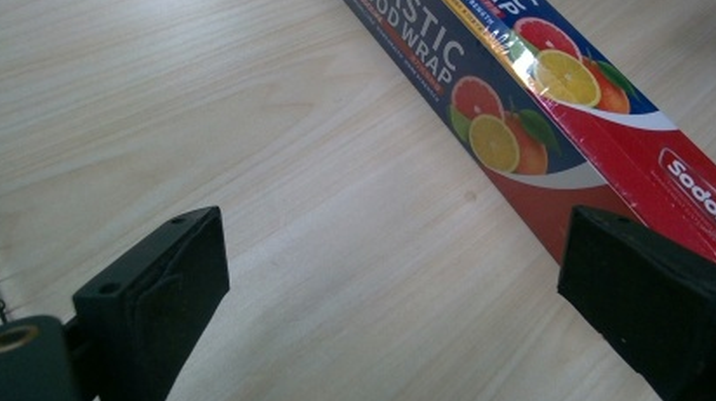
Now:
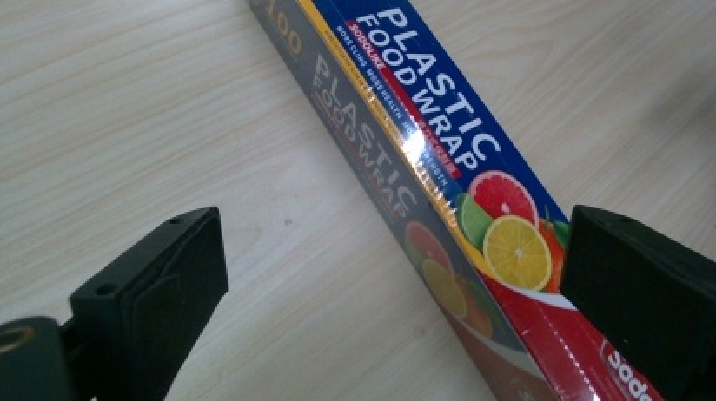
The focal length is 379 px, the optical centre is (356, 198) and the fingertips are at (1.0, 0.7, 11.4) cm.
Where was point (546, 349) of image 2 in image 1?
[605, 154]
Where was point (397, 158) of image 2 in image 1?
[443, 10]
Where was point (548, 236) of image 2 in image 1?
[593, 70]
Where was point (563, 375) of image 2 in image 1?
[624, 176]
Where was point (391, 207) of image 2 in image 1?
[436, 79]
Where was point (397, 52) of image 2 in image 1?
out of view
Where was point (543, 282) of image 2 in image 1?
[594, 101]
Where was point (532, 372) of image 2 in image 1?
[591, 183]
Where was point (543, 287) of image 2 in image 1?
[595, 104]
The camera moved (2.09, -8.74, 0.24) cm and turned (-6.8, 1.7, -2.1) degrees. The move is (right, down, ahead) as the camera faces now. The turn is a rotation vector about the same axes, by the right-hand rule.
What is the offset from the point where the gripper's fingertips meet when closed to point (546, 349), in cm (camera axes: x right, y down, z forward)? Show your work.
Match in image 1: (605, 154)
Lens distortion: small
With the camera's turn undone = (605, 154) rotated by (6.8, -1.7, 2.1) degrees = (596, 118)
Shift in y = 118 − 349 = -231 px
Pixels from centre = 118 − 198 = -80 px
Depth = (focal length × move down − pixels from centre × move ahead) / shift = (379 × (-8.74) − (-80) × 0.24) / (-231) = (-3312.46 − (-19.2)) / (-231) = -3293.26 / (-231) = 14.3 cm
Right of the camera ≈ 7.3 cm
Down from the camera ≈ 5.8 cm
From the fingertips = (right, down, depth) − fingertips = (7.3, 5.8, 14.3) − (1.0, 0.7, 11.4) = (6.3, 5.1, 2.9) cm
Between the fingers? no
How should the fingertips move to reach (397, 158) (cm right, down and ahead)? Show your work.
Match in image 1: (443, 10)
Lens distortion: small
With the camera's turn undone = (443, 10) rotated by (6.8, -1.7, 2.1) degrees = (445, -45)
Shift in y = -45 − 158 = -203 px
Pixels from centre = -45 − 198 = -243 px
Depth = (focal length × move down − pixels from centre × move ahead) / shift = (379 × (-8.74) − (-243) × 0.24) / (-203) = (-3312.46 − (-58.32)) / (-203) = -3254.14 / (-203) = 16.0 cm
Right of the camera = (x − centre x) × depth / focal length = (397 − 356) × 16.0 / 379 = 1.7 cm
Down from the camera = (y − centre y) × depth / focal length = (158 − 198) × 16.0 / 379 = -1.7 cm
From the fingertips = (right, down, depth) − fingertips = (1.7, -1.7, 16.0) − (1.0, 0.7, 11.4) = (0.7, -2.4, 4.6) cm
Between the fingers? no
